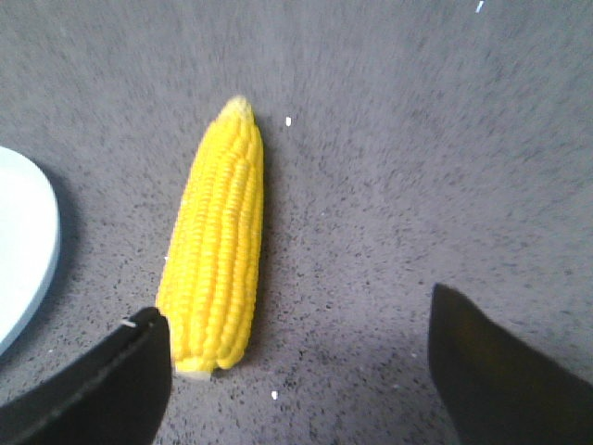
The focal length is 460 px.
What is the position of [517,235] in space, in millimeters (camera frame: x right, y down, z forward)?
(135, 15, 278)

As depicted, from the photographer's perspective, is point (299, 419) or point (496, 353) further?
point (299, 419)

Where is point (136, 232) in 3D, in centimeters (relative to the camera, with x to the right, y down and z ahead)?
(-10.3, 1.3, 30.0)

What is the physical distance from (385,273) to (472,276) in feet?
0.16

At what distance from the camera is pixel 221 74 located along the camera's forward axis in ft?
1.22

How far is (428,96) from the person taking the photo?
1.120 feet

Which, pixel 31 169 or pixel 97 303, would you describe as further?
pixel 31 169

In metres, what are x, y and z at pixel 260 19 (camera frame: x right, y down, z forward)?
(-0.029, -0.171, 0.406)

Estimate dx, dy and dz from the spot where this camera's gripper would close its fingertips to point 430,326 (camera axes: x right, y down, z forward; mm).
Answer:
(33, -2, 3)

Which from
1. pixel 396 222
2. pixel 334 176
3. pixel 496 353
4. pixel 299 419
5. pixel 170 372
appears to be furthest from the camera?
pixel 334 176

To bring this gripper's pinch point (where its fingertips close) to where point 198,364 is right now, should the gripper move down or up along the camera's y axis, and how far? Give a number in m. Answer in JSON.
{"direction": "down", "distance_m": 0.042}

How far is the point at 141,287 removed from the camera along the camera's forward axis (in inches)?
10.99

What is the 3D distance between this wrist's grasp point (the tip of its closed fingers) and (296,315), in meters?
0.15

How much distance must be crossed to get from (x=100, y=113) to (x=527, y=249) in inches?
12.52

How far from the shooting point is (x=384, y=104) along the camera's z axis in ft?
1.12

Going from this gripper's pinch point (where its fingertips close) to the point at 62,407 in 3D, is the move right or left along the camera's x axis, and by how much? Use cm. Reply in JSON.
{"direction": "left", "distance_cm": 3.9}

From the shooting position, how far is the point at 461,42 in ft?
1.22

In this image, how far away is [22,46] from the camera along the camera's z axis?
0.41 m

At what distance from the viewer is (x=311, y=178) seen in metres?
0.31

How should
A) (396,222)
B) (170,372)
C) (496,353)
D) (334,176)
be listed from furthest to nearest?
(334,176)
(396,222)
(170,372)
(496,353)

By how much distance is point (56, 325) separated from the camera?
0.27 metres

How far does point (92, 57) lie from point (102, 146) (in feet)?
0.34

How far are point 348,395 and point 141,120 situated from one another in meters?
0.25

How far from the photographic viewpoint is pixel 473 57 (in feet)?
1.18

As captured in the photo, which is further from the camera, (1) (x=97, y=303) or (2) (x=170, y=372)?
(1) (x=97, y=303)

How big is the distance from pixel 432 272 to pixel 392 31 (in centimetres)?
21.8

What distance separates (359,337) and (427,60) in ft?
0.75
